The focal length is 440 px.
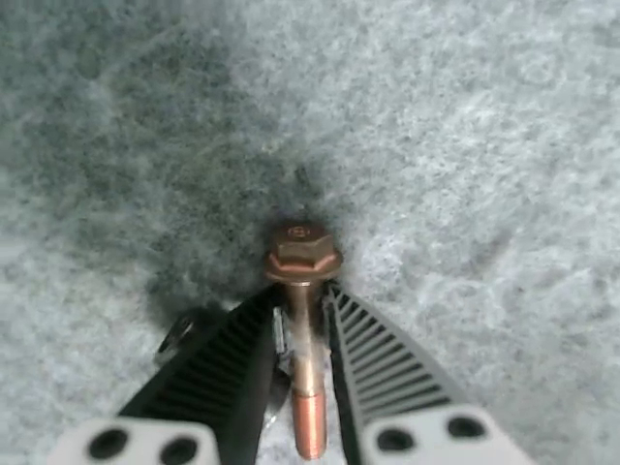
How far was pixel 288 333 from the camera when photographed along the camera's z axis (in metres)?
0.11

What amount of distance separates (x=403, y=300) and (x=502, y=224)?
3.3 centimetres

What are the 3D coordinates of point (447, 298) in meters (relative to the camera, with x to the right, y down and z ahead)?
(0.038, 0.018, 0.121)

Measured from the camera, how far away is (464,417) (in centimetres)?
7.4

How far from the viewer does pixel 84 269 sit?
11.5 cm

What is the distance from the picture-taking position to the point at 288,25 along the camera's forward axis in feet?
0.32

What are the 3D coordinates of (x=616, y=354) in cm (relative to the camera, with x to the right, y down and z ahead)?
(9.0, 3.6, 12.8)

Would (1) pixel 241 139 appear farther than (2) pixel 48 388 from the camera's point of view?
No

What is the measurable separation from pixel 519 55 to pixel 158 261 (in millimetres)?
101

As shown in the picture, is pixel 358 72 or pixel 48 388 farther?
pixel 48 388

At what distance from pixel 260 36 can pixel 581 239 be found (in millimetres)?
96

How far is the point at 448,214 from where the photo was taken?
0.370 ft

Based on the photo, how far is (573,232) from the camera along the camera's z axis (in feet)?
0.38

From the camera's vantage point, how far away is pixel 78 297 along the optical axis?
118 millimetres

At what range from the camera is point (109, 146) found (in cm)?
10.4

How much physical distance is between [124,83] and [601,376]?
0.504ft

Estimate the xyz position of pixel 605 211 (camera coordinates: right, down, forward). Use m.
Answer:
(0.077, -0.006, 0.113)

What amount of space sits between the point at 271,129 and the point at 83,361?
0.09 meters

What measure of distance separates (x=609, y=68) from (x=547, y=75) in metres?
0.01

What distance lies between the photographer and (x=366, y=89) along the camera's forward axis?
0.335 ft

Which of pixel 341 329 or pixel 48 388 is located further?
pixel 48 388
